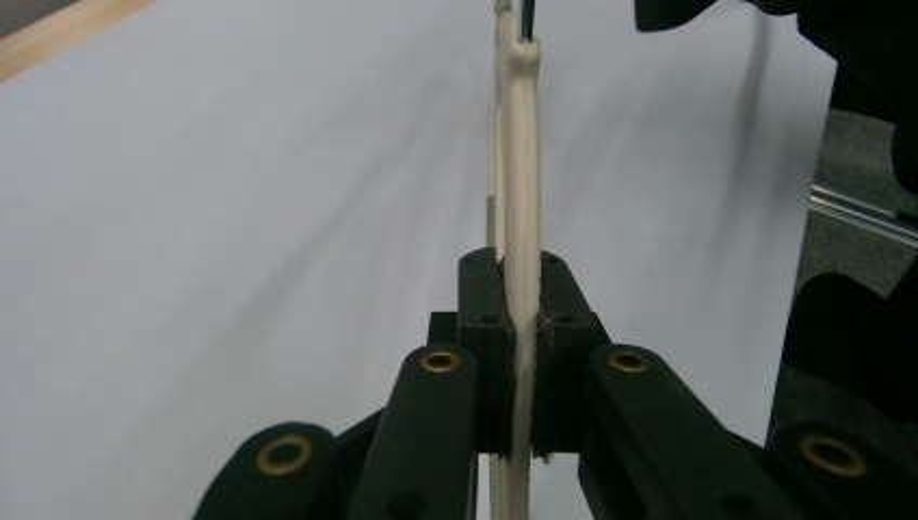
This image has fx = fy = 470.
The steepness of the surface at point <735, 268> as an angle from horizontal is 0 degrees.
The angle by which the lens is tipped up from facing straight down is 34 degrees.
